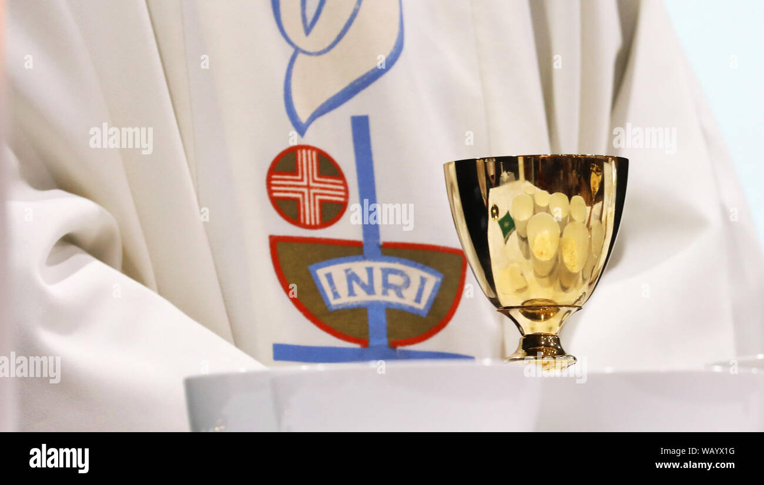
Compared to 170 millimeters, is the chalice bowl wider? Write 1 for yes and 0 for no.
0
